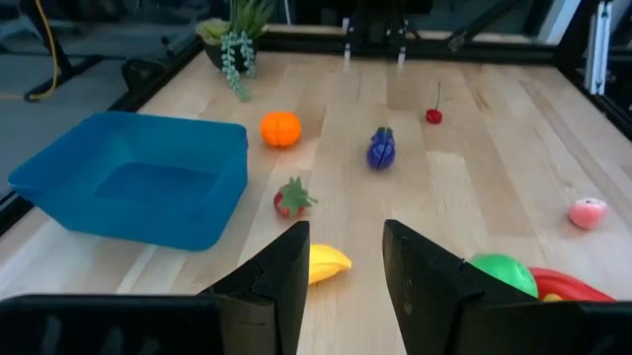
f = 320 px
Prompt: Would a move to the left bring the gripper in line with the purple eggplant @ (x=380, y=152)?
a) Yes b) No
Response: b

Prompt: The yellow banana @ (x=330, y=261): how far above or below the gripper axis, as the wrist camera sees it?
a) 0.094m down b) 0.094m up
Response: a

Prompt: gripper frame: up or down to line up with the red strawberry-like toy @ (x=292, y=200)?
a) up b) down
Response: b

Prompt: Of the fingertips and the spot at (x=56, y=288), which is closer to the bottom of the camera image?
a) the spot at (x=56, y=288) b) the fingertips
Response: a

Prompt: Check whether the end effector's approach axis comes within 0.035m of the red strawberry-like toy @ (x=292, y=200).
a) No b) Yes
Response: a

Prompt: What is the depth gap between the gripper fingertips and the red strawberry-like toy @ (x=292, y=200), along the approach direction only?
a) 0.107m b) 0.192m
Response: b

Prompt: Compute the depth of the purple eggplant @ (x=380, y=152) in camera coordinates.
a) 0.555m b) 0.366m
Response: b

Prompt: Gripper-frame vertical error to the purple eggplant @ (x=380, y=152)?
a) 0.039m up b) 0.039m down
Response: b

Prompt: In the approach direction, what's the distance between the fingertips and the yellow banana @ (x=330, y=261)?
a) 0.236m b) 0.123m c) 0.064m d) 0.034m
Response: b

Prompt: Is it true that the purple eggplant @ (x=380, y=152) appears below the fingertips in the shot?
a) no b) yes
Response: a

